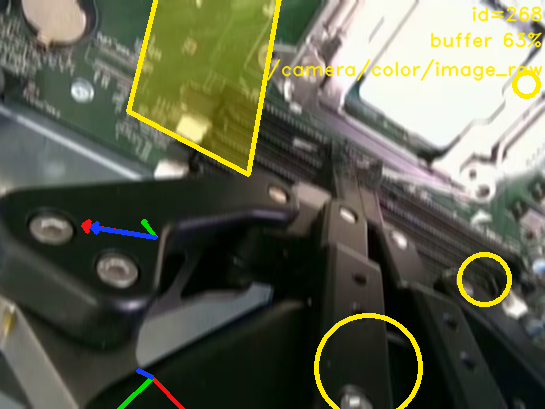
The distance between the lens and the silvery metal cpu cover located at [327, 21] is 5.7 inches.
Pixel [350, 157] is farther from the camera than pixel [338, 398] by 4.1 inches.
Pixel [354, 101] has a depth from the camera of 6.3 inches.
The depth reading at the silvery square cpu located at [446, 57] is 5.6 inches.
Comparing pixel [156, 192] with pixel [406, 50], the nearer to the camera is pixel [156, 192].
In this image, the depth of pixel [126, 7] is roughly 6.1 inches.
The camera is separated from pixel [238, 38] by 6.1 inches.
